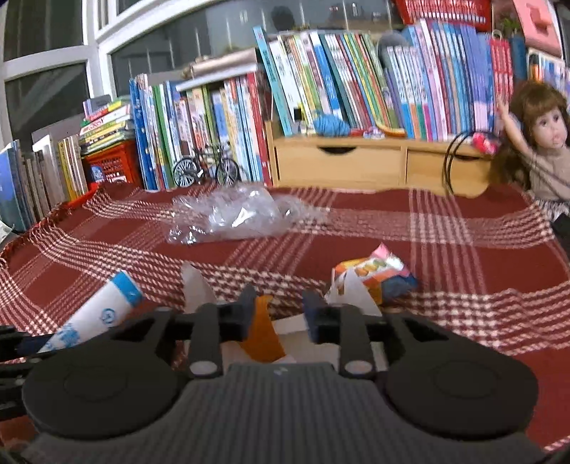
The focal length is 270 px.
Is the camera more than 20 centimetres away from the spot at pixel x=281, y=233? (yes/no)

Yes

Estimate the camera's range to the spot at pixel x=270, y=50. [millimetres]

452 millimetres or so.

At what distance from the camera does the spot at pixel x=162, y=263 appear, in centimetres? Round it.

Around 31 centimetres.

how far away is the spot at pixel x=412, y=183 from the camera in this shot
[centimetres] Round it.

44 centimetres.

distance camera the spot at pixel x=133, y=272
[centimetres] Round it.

That's 29 centimetres.

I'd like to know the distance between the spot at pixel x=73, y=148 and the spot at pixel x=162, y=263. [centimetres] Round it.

About 59 centimetres, straight-line.

